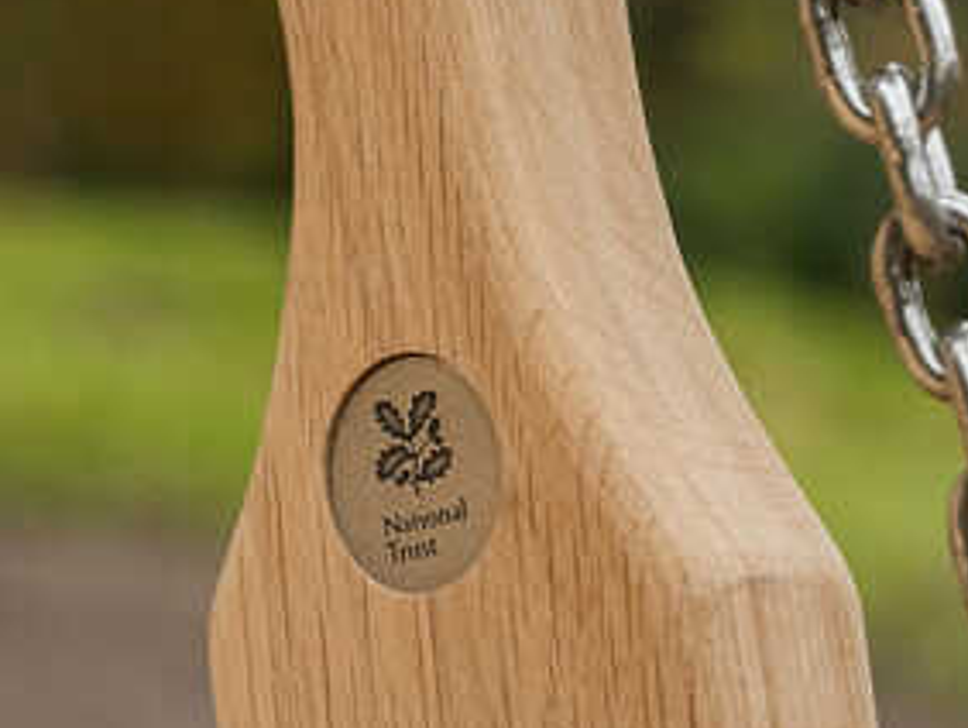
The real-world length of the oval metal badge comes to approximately three centimetres.
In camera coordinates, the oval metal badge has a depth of sixty-one centimetres.
